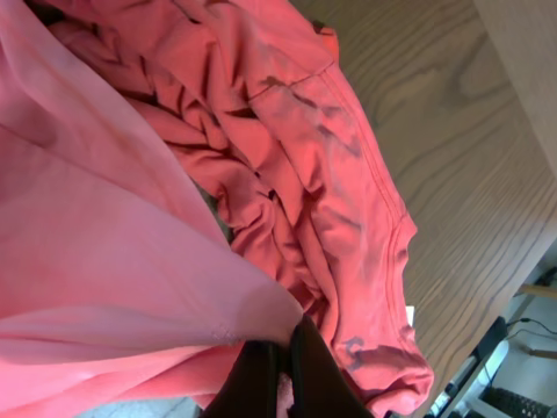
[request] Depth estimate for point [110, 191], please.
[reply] About 16.4 cm
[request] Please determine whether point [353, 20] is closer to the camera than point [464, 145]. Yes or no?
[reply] Yes
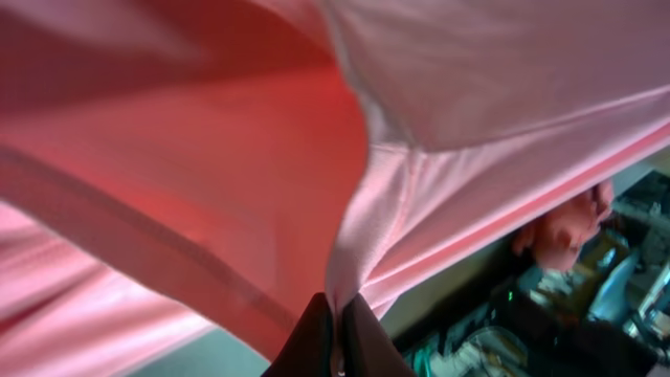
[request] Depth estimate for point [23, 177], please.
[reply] About 13.9 cm
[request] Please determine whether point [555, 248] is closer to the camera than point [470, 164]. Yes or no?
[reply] No
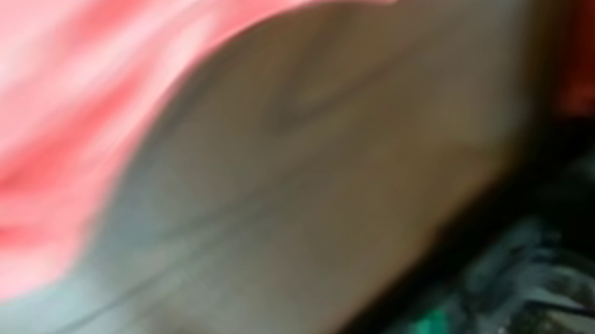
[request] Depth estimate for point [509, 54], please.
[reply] About 41.6 cm
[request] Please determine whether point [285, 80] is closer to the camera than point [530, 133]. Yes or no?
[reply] Yes
